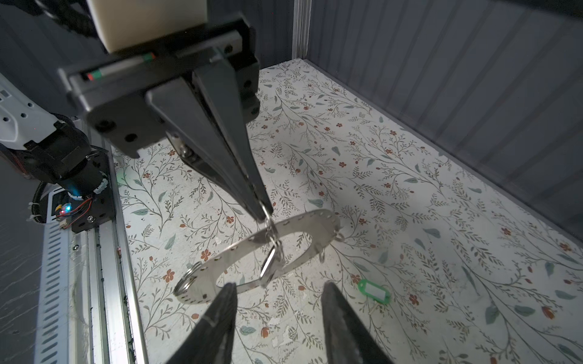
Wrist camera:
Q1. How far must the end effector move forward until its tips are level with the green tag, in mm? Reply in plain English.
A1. I'd say 153mm.

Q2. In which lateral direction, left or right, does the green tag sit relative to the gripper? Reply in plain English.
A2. Right, no doubt.

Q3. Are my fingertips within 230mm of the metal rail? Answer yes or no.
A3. No

